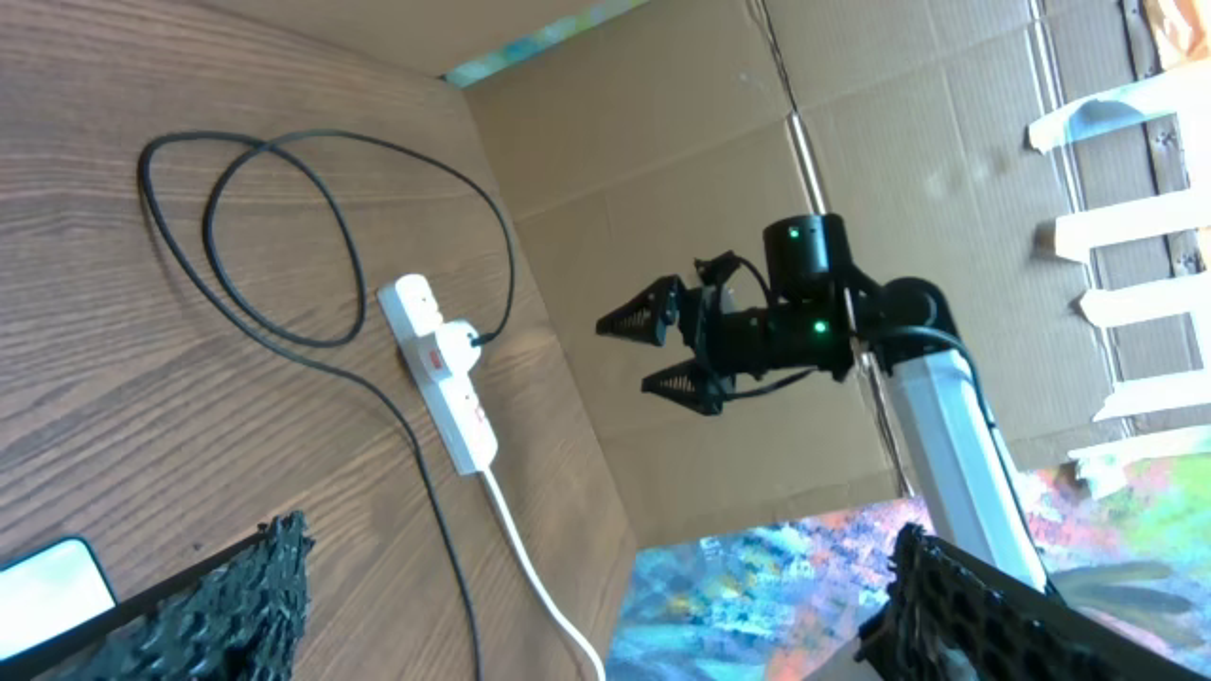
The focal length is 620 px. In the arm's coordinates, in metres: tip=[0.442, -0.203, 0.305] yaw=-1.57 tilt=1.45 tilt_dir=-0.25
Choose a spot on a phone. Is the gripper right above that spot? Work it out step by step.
Phone: at (57, 594)
Spot straight below the gripper: left of the image
Offset right in the image ≈ 0.064 m
Offset up in the image ≈ 0.080 m
Image right, in the arm's axes = (cos(yaw), sin(yaw)) = (cos(-1.57), sin(-1.57)) = (0.001, -1.000)
Image up, in the arm's axes = (-sin(yaw), cos(yaw)) = (1.000, 0.001)
Move = offset right × image right + offset up × image up = 0.064 × (0.001, -1.000) + 0.080 × (1.000, 0.001) = (0.080, -0.064) m
Target = tip + move = (0.442, -0.203) + (0.080, -0.064) = (0.522, -0.267) m
Distance to move = √(0.080² + (-0.064)²) = 0.102 m
Lined up (within 0.02 m)? 0.102 ≥ 0.02, so no
